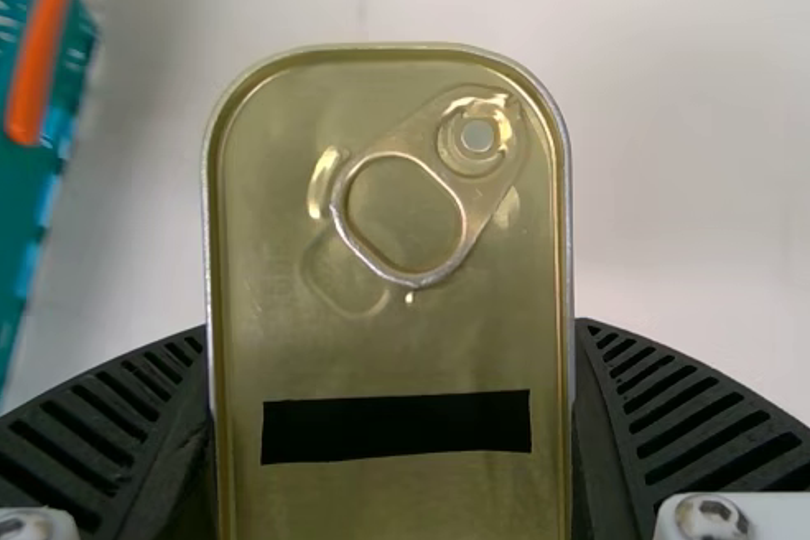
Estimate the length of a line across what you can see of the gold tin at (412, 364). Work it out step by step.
True span: about 5.5 cm
Edges: (211, 364), (570, 364)
Apparent span = 570 - 211 = 359 px
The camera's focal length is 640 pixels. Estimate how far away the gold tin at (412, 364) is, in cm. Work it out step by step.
Depth = focal length * true span / apparent span = 640 * 5.5 / 359 = 9.8 cm
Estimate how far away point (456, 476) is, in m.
0.099
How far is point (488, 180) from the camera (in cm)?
10.1
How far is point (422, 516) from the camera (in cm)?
9.9
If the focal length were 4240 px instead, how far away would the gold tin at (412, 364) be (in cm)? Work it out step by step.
Depth = focal length * true span / apparent span = 4240 * 5.5 / 359 = 65.0 cm
